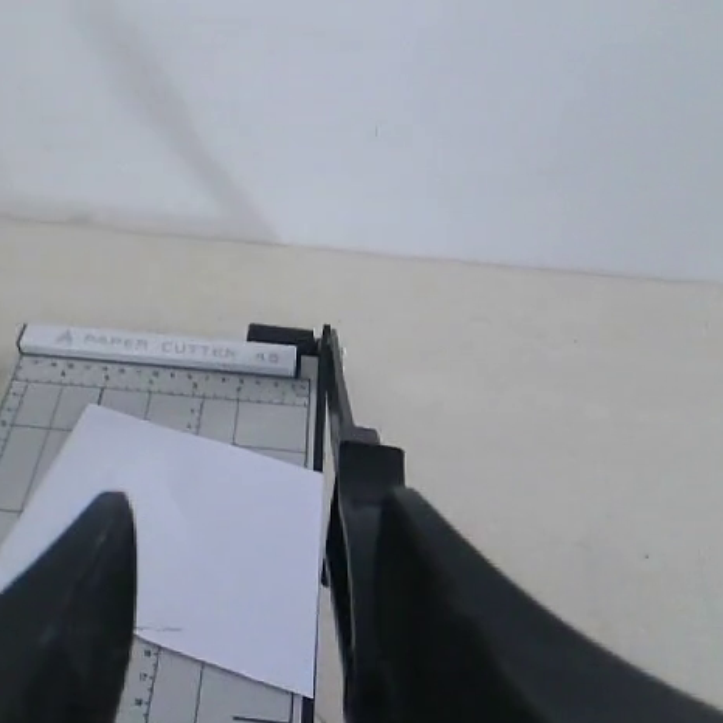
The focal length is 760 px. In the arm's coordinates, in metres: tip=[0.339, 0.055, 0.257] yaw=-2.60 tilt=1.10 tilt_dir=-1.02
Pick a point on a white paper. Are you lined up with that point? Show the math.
White paper: at (227, 515)
Spot straight below the gripper: below the picture
Offset right in the picture ≈ -0.014 m
Offset up in the picture ≈ 0.139 m
Picture right, in the arm's axes = (cos(yaw), sin(yaw)) = (cos(-2.60), sin(-2.60)) = (-0.857, -0.516)
Picture up, in the arm's axes = (-sin(yaw), cos(yaw)) = (0.516, -0.857)
Move = offset right × picture right + offset up × picture up = -0.014 × (-0.857, -0.516) + 0.139 × (0.516, -0.857) = (0.084, -0.112) m
Goal = tip + move = (0.339, 0.055) + (0.084, -0.112) = (0.423, -0.057) m
Distance to move = √(0.084² + (-0.112)²) = 0.140 m
Lined up (within 0.02 m)? 0.140 ≥ 0.02, so no
